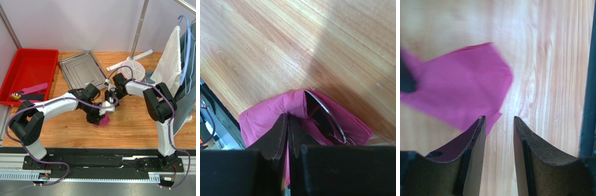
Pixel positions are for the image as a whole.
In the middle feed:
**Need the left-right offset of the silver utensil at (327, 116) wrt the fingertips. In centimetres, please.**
2.6 cm to the right

